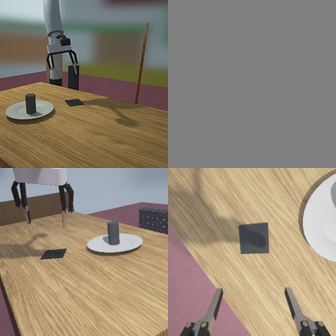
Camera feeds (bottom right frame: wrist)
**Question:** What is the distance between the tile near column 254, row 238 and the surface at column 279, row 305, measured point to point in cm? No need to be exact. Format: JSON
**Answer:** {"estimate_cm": 17}

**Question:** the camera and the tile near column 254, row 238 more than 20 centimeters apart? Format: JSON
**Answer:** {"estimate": true}

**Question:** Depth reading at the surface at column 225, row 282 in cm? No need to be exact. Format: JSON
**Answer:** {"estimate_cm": 28}

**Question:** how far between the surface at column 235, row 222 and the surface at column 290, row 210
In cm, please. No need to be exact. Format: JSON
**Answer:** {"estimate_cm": 12}

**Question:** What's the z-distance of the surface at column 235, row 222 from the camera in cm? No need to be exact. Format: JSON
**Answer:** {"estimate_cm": 25}

